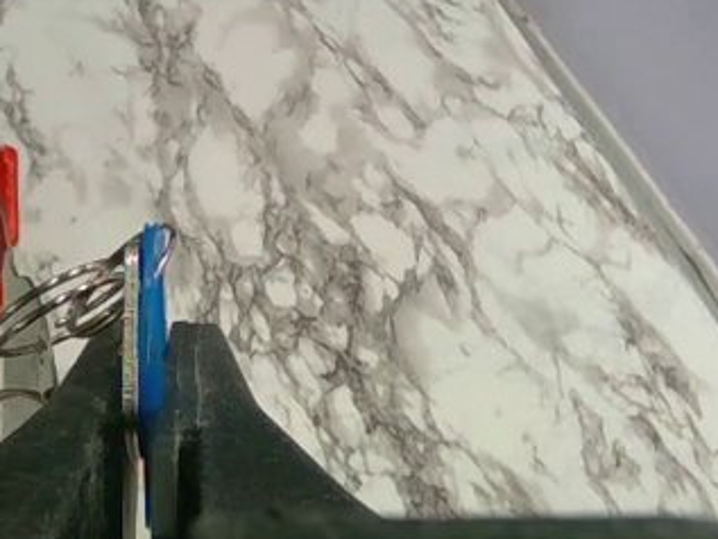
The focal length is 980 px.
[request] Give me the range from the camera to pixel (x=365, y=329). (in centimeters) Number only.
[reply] 64.5
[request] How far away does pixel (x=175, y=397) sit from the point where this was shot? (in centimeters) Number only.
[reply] 11.0
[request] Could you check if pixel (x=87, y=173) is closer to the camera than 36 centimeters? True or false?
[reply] False.
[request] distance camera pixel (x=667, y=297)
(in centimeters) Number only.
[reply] 78.0
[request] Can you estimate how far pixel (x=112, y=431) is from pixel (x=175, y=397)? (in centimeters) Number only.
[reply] 1.1
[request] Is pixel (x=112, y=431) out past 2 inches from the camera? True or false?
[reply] True.
